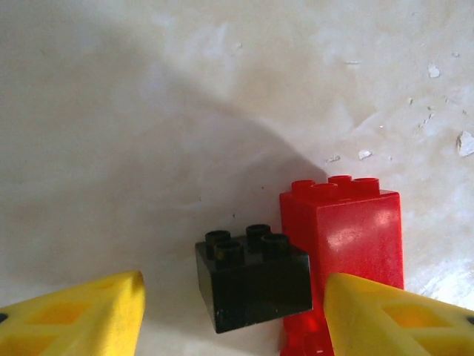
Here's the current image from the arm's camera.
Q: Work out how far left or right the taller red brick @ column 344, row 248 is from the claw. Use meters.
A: It comes to 0.037m right.
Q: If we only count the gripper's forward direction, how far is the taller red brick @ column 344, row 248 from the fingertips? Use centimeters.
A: Close to 1.0cm.
